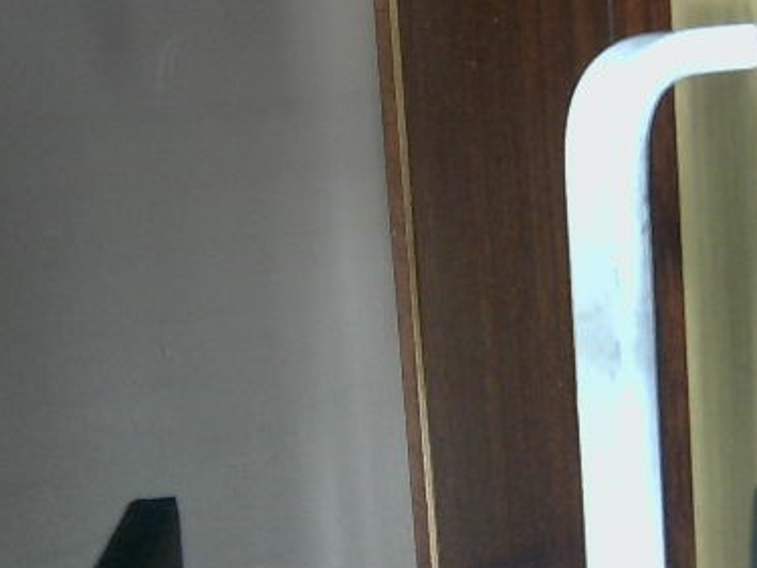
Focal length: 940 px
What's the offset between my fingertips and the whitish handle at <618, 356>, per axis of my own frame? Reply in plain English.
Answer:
2 centimetres right, 3 centimetres up and 1 centimetre back, relative to the hand.
